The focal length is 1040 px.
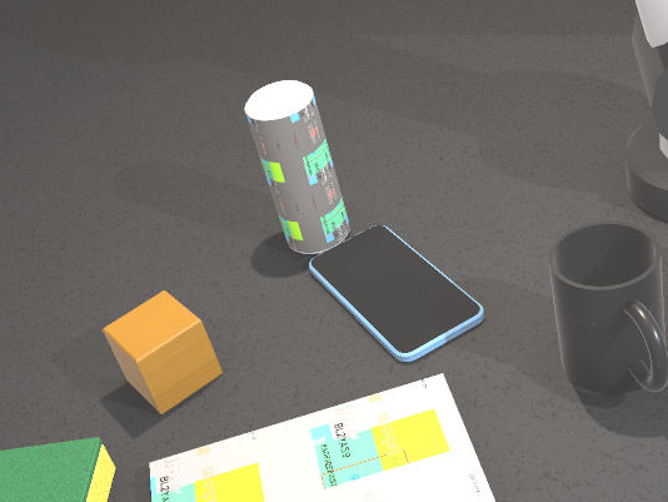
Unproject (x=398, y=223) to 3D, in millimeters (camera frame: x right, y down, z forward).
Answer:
(52, -22, 846)

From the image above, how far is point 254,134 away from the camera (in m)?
0.781

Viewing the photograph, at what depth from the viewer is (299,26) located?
119.2 cm

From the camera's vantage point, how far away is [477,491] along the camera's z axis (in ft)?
1.961

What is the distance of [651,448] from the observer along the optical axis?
0.609 meters

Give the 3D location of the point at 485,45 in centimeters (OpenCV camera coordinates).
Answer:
(15.3, -20.7, 105.2)

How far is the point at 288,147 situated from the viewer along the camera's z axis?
0.773 m

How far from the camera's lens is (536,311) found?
0.726 metres

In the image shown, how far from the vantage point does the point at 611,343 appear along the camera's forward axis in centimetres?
62.3

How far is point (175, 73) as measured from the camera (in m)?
1.171

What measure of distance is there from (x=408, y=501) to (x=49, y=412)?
0.298 m

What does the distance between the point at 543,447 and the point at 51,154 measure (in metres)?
0.658

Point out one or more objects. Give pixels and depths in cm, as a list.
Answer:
- block (163, 351): 70.8 cm
- sponge (35, 495): 65.0 cm
- mug (613, 312): 60.8 cm
